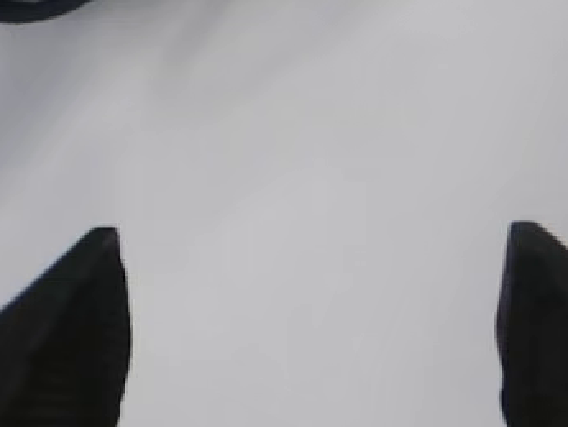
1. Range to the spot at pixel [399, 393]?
18.3 inches
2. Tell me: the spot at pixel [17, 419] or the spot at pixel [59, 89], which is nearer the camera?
the spot at pixel [17, 419]
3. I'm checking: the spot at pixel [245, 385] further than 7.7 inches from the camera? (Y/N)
Y
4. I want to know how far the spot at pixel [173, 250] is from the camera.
19.1 inches
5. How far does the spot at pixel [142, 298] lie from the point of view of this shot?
19.0 inches
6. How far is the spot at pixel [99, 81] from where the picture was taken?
19.7 inches
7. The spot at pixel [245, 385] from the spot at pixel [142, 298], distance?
3.1 inches
